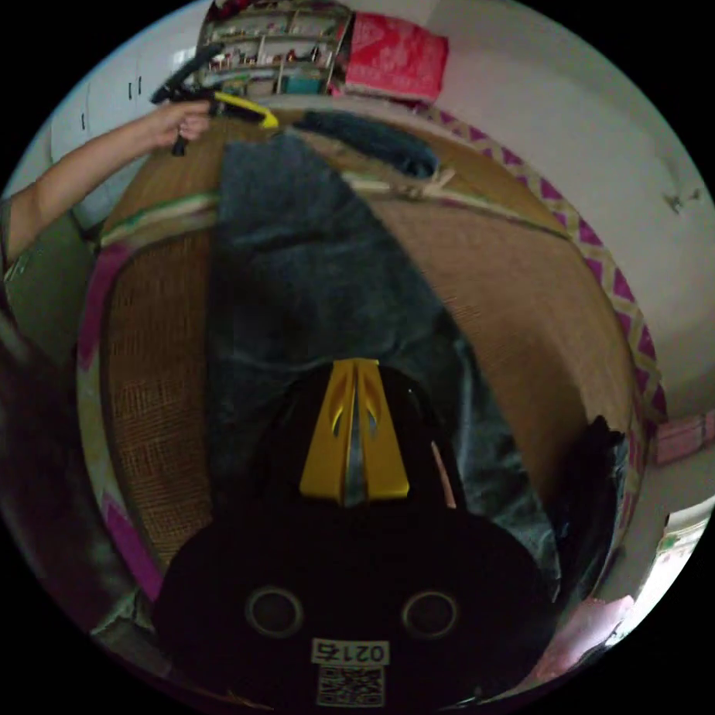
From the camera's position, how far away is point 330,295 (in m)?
0.29

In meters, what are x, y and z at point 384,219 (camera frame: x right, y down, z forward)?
(0.055, -0.283, 0.400)

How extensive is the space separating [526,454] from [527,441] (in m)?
0.02

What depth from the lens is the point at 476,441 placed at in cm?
26.5

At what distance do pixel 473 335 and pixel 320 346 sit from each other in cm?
25.0

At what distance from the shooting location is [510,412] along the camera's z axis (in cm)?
30.0

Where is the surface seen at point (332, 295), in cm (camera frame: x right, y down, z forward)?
(-3.4, -8.2, 28.8)

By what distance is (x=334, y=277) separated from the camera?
0.989ft

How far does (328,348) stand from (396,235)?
0.28 m

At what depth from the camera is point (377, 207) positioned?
0.41 meters

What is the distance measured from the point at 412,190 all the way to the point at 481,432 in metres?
0.60

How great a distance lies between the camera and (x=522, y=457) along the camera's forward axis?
273 millimetres

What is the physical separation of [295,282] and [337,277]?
5.9 centimetres

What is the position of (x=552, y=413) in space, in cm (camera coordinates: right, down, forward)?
(38.9, 10.9, 32.6)

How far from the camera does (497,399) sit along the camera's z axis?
0.992ft

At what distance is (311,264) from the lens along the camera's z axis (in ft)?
1.00

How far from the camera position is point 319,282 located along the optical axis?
0.970ft
